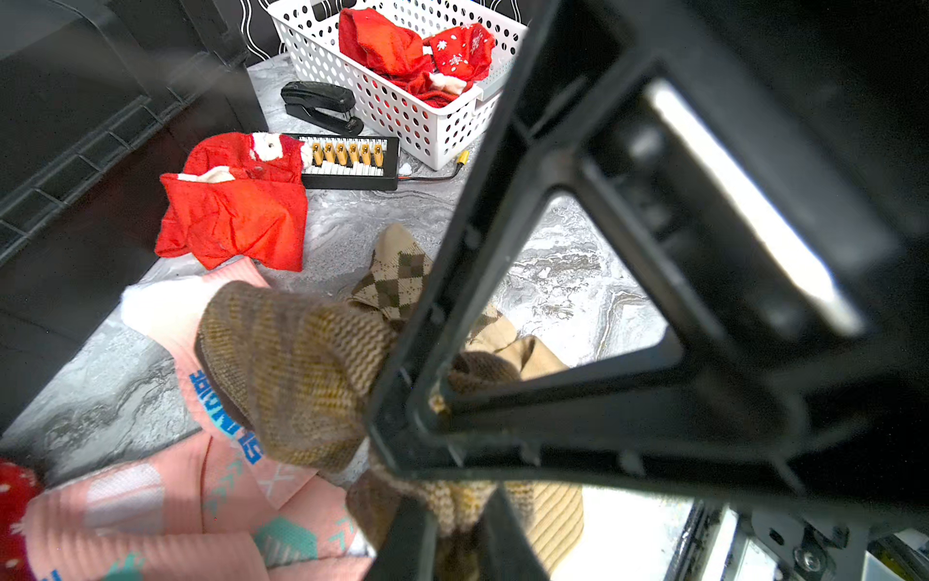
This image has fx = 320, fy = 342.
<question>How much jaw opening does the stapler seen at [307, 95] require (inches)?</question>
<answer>2.0 in</answer>
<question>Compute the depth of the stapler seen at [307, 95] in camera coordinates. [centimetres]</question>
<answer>40.3 cm</answer>
